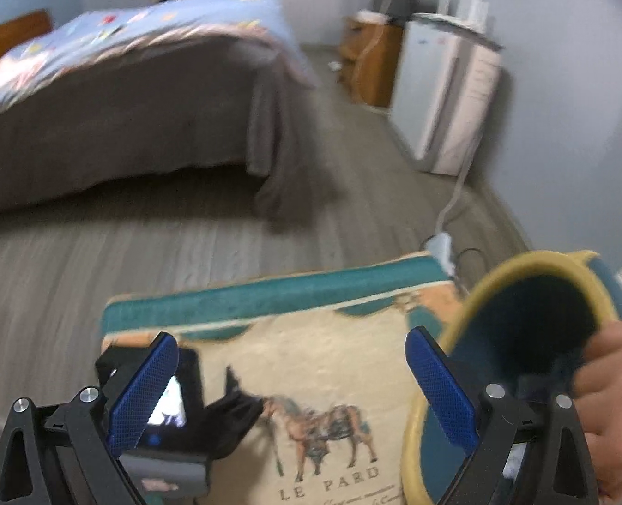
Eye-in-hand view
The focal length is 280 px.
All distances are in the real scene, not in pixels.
Query: What distance is there between the spot at pixel [319, 259] and the spot at pixel [403, 163]?
Result: About 61.6cm.
Query: Estimate the distance from the camera to the spot at pixel [346, 31].
Result: About 137.4cm.
Query: am i right that the spot at pixel [64, 168] is further from camera than the spot at pixel [459, 387]
Result: Yes.
Query: Is the spot at pixel [319, 259] more in the foreground than the spot at pixel [384, 63]?
Result: Yes.
Query: The spot at pixel [186, 123] or the spot at pixel [403, 163], farther from camera?
Result: The spot at pixel [403, 163].
Query: Tell me the distance between the spot at pixel [346, 31] and the spot at pixel [384, 63].
Result: About 44.8cm.
